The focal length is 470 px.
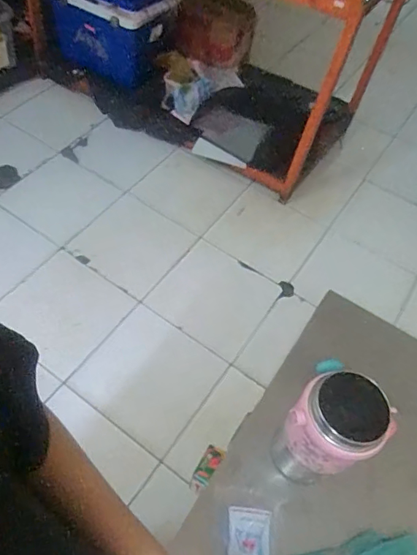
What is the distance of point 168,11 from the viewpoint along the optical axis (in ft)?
6.865

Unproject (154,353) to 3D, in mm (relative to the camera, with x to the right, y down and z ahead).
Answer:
(-200, 277, 1697)

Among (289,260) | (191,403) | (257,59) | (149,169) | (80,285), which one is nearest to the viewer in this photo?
(191,403)

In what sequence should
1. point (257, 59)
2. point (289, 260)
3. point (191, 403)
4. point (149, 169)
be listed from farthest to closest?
point (257, 59)
point (149, 169)
point (289, 260)
point (191, 403)

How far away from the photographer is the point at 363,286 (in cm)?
199.9

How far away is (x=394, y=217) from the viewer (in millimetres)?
2293

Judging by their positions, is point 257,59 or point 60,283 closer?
point 60,283

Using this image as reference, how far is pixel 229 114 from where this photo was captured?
7.624 ft

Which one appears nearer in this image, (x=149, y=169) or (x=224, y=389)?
(x=224, y=389)

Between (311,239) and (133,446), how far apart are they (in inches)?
45.71

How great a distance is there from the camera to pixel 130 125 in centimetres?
234.9

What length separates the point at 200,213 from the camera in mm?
2286

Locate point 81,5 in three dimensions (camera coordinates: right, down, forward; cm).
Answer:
(-56.9, -122.3, 202.8)

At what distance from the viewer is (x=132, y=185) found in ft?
7.367

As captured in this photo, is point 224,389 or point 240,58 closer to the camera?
point 224,389

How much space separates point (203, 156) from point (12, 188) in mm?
937

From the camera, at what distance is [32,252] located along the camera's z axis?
1.957 metres

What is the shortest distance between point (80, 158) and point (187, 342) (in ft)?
3.562

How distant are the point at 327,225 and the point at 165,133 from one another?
906 mm

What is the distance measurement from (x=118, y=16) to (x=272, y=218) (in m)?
1.174

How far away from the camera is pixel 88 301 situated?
177.3 centimetres

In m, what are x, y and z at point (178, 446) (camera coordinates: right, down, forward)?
(-0.100, 0.558, 1.542)

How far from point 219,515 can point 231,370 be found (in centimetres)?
111.9
